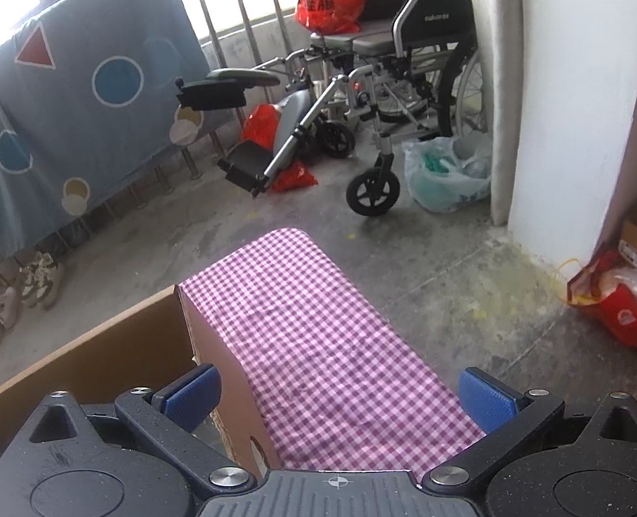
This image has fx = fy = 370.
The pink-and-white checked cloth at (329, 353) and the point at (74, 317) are 118.5 cm apart.
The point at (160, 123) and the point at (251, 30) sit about 52.5 cm from each other.
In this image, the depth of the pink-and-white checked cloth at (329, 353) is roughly 30.5 cm.
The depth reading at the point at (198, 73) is 127.9 cm.
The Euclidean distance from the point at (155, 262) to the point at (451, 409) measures 115.9 cm.
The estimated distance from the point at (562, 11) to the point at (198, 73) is 125.0 cm.
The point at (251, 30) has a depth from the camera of 130.9 cm.
